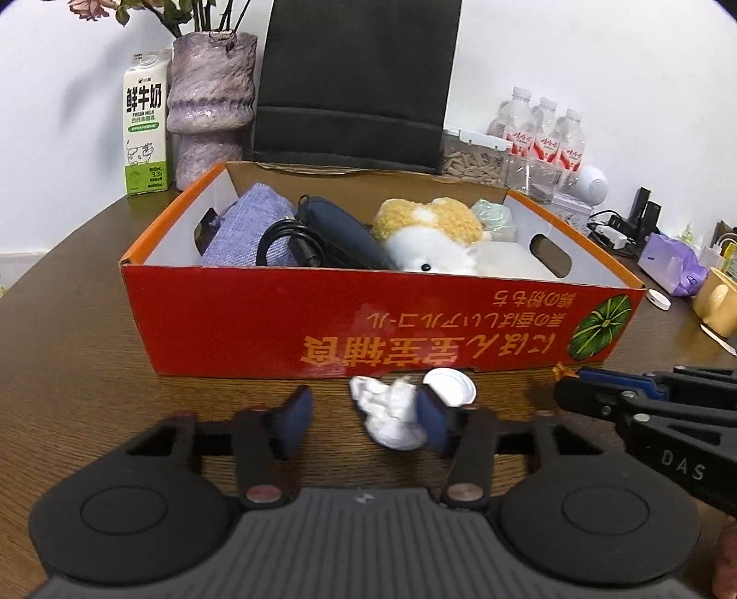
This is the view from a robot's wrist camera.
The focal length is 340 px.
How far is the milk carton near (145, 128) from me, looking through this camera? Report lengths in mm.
389 mm
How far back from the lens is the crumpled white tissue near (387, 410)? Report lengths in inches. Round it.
6 in
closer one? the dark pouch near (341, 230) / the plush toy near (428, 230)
the dark pouch
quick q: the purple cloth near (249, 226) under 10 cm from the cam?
no
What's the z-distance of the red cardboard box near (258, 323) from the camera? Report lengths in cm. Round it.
15 cm
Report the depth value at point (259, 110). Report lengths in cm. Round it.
39 cm
